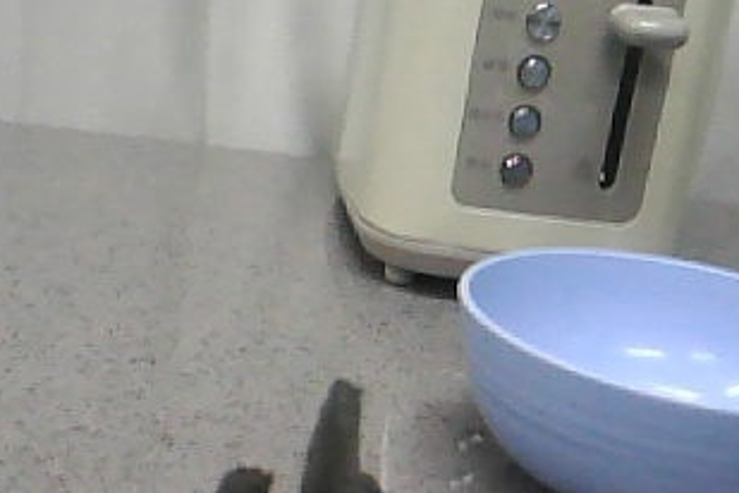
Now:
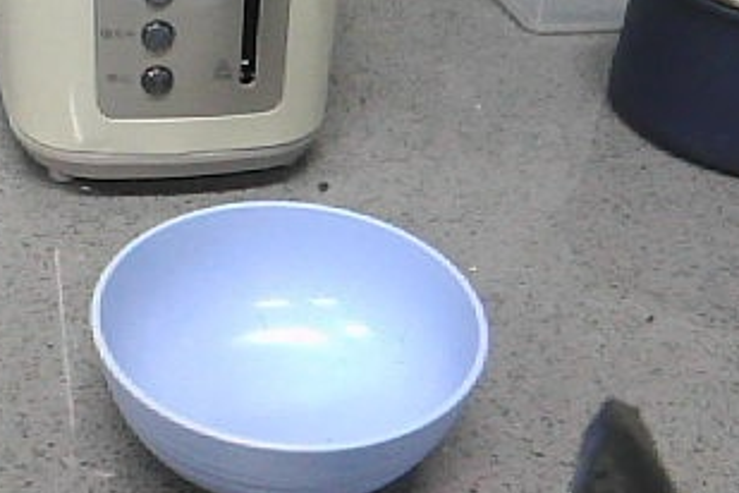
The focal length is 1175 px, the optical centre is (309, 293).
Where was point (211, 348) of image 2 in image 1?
hidden
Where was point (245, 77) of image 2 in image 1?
[604, 181]
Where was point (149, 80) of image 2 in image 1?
[508, 168]
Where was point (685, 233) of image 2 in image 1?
out of view
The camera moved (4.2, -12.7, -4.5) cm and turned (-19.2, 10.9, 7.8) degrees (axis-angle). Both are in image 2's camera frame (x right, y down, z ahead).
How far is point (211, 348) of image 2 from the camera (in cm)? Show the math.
Match in image 1: hidden, so can't triangulate
Depth by eye ≈ 44.5 cm
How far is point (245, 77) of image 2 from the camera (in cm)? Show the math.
Match in image 1: (604, 181)
Lens distortion: small
With the camera's turn undone = (604, 181) rotated by (19.2, -10.9, -7.8) degrees = (343, -264)
Shift in y = -264 − 77 = -341 px
Pixels from centre = -264 − 293 = -557 px
Depth = (focal length × move down − pixels from centre × move ahead) ÷ shift = (1175 × (-12.7) − (-557) × (-4.5)) ÷ (-341) = (-14922.5 − 2506.5) ÷ (-341) = -17429 ÷ (-341) = 51.1 cm
